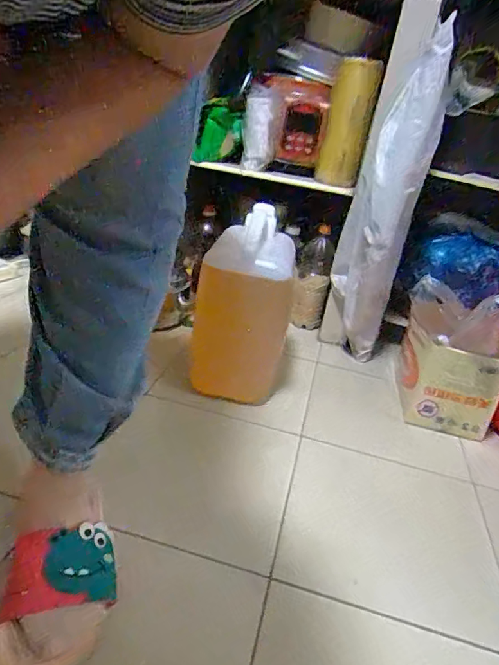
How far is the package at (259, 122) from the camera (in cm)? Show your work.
Edge pixels: (265, 85), (254, 170)
Real span ≈ 20.2 cm
Apparent span = √((265 - 254)² + (170 - 85)²) = 86 px
Focal length ≈ 470 px
Depth = focal length · real span / apparent span = 470 · 20.2 / 86 = 110.4 cm
